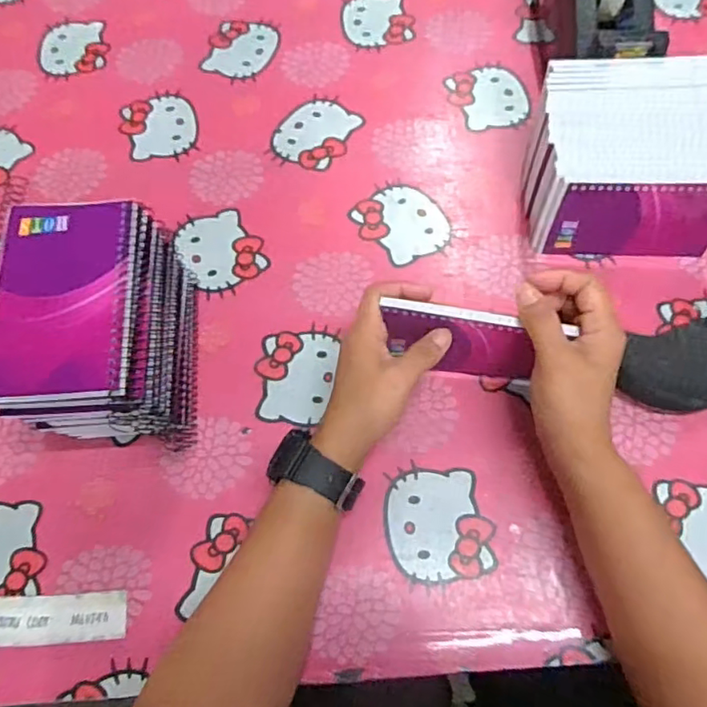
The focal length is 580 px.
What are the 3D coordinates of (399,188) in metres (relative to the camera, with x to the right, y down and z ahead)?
(0.041, -0.148, 0.534)

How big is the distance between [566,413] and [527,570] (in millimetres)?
122

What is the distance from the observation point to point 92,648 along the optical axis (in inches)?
15.24

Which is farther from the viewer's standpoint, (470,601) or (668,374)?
(668,374)

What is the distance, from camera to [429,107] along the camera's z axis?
571 mm

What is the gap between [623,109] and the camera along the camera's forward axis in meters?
0.453

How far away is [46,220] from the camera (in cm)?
37.3

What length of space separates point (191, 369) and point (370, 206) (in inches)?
8.43

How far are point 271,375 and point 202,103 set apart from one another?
302 millimetres

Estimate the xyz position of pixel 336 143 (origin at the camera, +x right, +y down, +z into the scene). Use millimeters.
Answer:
(-16, -197, 560)

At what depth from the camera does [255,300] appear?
0.494 m

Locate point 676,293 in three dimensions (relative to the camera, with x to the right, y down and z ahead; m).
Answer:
(0.263, -0.048, 0.481)

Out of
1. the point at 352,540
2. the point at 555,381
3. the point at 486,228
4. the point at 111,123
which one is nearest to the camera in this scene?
the point at 555,381

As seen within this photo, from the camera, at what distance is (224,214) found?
20.86 inches

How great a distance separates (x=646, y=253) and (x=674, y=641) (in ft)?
0.987

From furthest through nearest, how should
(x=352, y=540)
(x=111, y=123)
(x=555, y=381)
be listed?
(x=111, y=123) > (x=352, y=540) > (x=555, y=381)

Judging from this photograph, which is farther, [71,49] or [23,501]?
[71,49]

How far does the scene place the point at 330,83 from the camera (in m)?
0.590

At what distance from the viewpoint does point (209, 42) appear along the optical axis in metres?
0.619

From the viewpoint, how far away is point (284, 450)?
0.378 meters

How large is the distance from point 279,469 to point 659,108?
0.390 metres

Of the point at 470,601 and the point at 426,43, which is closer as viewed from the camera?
the point at 470,601

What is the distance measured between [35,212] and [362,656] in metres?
0.359
